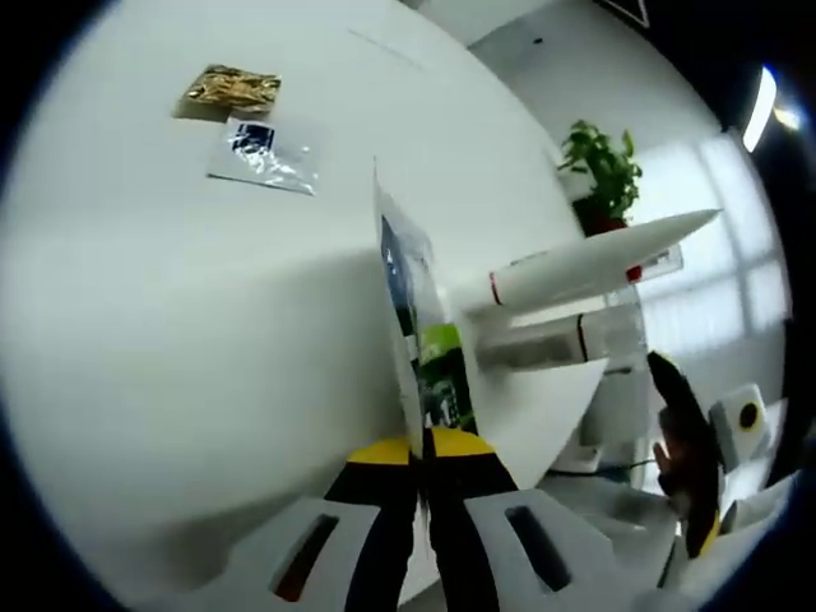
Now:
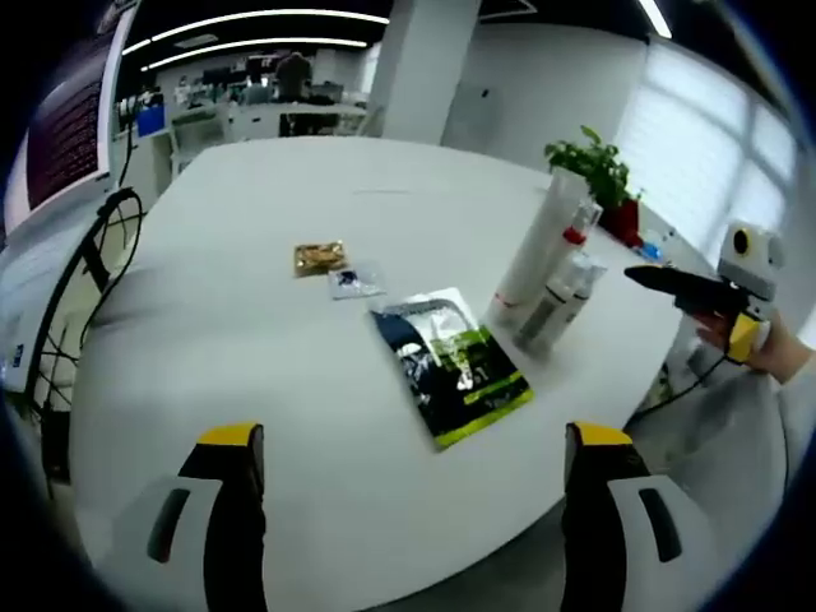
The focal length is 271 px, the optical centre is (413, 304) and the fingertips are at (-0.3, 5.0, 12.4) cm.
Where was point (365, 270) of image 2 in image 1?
[294, 136]
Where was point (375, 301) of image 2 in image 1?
[283, 202]
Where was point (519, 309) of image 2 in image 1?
[505, 311]
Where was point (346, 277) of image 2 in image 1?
[252, 137]
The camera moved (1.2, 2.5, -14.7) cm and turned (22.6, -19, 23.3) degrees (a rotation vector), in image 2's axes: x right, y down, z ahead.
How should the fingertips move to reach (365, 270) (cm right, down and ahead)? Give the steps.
In image 1: (294, 136)
Lens distortion: too large to triangulate
Depth ≈ 32.8 cm
Right of the camera = (x - centre x) · depth / focal length = (365 - 413) · 32.8 / 271 = -5.8 cm
Down from the camera = (y - centre y) · depth / focal length = (270 - 304) · 32.8 / 271 = -4.1 cm
Offset = (right, down, depth) - fingertips = (-5.8, -4.1, 32.8) - (-0.3, 5.0, 12.4) = (-5.5, -9.1, 20.4) cm
Between the fingers? no
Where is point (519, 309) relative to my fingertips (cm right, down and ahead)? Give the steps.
In image 1: (505, 311)
Lens distortion: small
Without the rotation = (505, 311) rotated by (-22.6, 19, -23.3) degrees = (651, 364)
Disparity in x = 651 - 519 = 132 px
Pixels from centre = 651 - 413 = 238 px
Depth = (focal length · move right - pixels from centre · move ahead) / disparity = (271 · 1.2 - 238 · (-14.7)) / 132 = (325.2 - (-3498.6)) / 132 = 3823.8 / 132 = 29.0 cm
Right of the camera ≈ 12.0 cm
Down from the camera ≈ 0.6 cm
Offset = (right, down, depth) - fingertips = (12.0, 0.6, 29.0) - (-0.3, 5.0, 12.4) = (12.3, -4.4, 16.6) cm
Between the fingers? no
